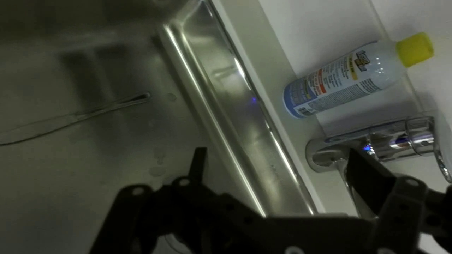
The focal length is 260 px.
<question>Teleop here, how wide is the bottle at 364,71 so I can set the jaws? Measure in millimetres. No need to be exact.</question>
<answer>62</answer>
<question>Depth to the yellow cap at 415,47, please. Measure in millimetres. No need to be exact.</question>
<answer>304</answer>
